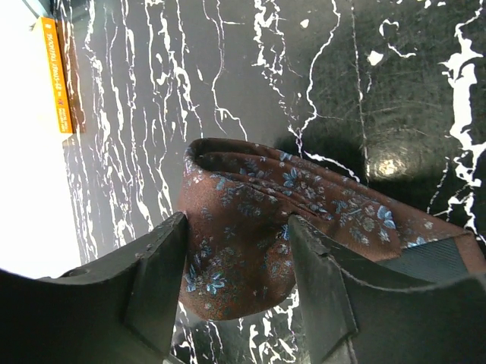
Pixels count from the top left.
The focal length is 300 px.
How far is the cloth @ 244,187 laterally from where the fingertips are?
0.2 centimeters right
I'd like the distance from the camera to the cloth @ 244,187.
12.7 centimeters
